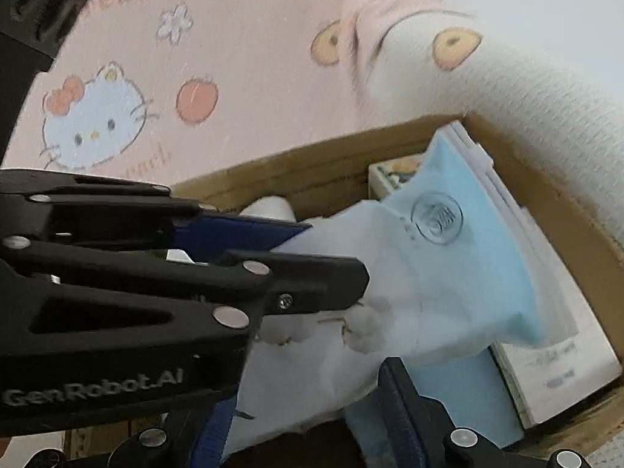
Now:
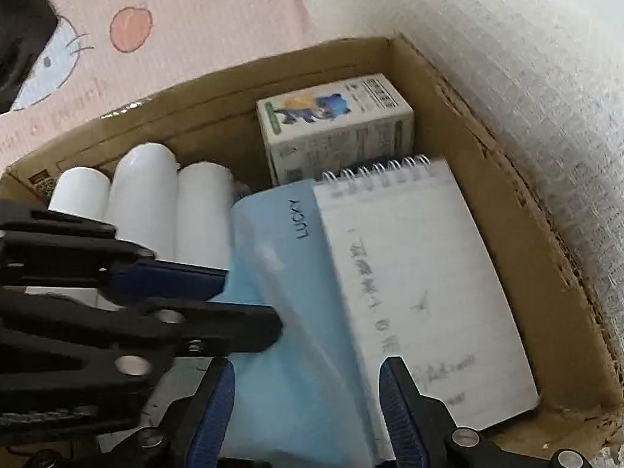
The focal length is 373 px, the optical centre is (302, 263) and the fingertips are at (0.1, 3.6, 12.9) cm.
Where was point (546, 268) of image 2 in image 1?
[613, 267]
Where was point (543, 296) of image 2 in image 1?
[613, 289]
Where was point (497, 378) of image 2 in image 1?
[589, 358]
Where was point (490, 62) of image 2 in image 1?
[555, 131]
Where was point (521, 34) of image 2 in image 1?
[575, 108]
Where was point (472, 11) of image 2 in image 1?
[536, 93]
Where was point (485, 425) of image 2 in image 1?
[584, 395]
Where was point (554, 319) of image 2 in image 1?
[622, 304]
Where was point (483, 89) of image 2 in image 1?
[551, 151]
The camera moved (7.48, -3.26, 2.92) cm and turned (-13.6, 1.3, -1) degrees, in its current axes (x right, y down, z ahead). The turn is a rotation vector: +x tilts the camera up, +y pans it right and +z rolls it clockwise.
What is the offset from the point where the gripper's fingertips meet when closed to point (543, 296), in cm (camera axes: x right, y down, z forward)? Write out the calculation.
In image 1: (613, 289)
Lens distortion: too large to triangulate
Depth ≈ 13.5 cm
Right of the camera ≈ 10.3 cm
Down from the camera ≈ 1.4 cm
From the fingertips = (right, down, depth) − fingertips = (10.3, 1.4, 13.5) − (0.1, 3.6, 12.9) = (10.2, -2.2, 0.6) cm
Would the fingertips close on that exact spot? no
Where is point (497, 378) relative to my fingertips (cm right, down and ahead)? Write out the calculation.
In image 1: (589, 358)
Lens distortion: too large to triangulate
Depth ≈ 13.9 cm
Right of the camera ≈ 8.3 cm
Down from the camera ≈ 5.0 cm
From the fingertips = (right, down, depth) − fingertips = (8.3, 5.0, 13.9) − (0.1, 3.6, 12.9) = (8.2, 1.4, 1.0) cm
Would the fingertips close on that exact spot? no
